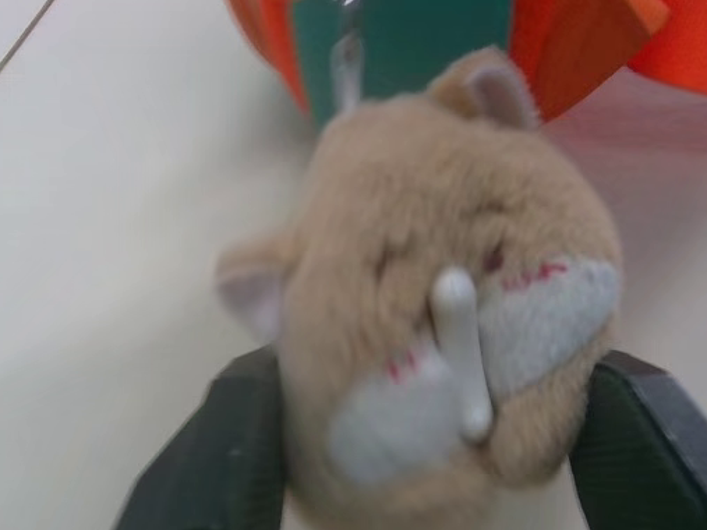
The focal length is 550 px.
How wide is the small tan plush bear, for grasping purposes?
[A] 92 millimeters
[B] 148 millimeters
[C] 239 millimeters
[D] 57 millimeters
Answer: D
